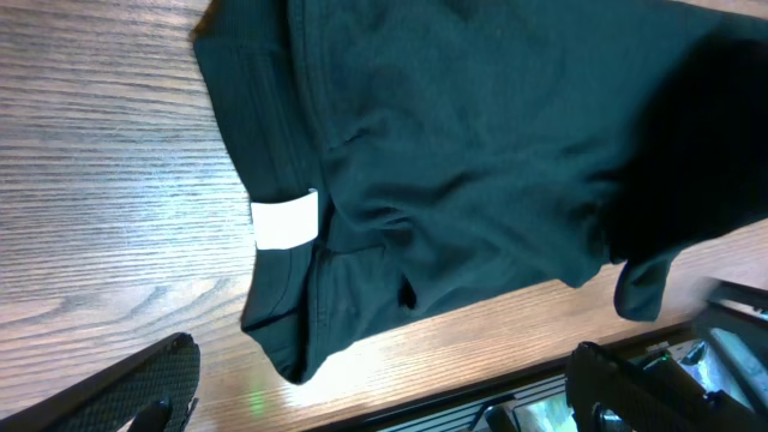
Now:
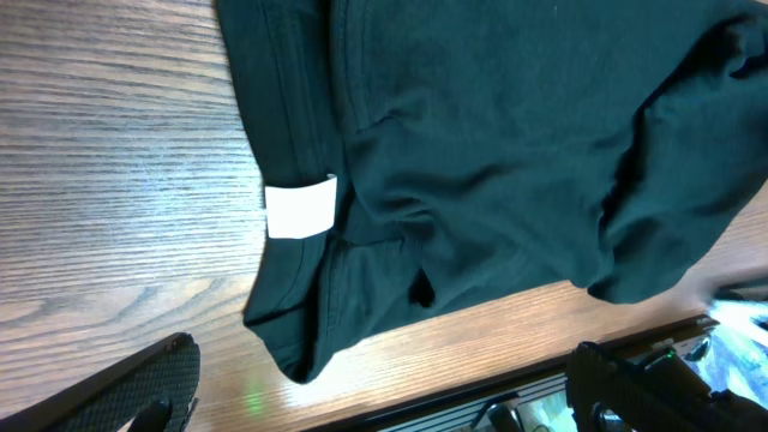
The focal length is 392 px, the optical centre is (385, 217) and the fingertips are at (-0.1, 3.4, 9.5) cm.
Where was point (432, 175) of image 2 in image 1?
[406, 186]
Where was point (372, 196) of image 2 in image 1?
[350, 207]
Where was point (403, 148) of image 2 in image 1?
[375, 162]
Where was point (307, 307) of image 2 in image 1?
[299, 312]
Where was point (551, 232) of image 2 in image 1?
[532, 233]
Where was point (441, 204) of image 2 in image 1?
[417, 212]
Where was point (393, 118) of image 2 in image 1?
[362, 136]
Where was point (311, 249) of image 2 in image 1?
[298, 257]
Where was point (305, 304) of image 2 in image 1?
[297, 309]
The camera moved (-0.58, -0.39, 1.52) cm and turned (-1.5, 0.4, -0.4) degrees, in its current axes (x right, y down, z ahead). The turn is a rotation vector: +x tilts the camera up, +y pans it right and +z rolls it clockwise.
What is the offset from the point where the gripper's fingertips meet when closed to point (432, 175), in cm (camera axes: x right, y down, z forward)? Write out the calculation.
Same point in image 1: (406, 186)
Lens distortion: small, but there's too little parallax to triangulate reliably
Depth ≈ 19.5 cm
Right of the camera = (x - centre x) * depth / focal length = (432 - 385) * 19.5 / 392 = 2.3 cm
Down from the camera = (y - centre y) * depth / focal length = (175 - 217) * 19.5 / 392 = -2.1 cm
Offset = (right, down, depth) - fingertips = (2.3, -2.1, 19.5) - (-0.1, 3.4, 9.5) = (2.4, -5.5, 10.0) cm
If I closed now, would that point be between the fingertips? no
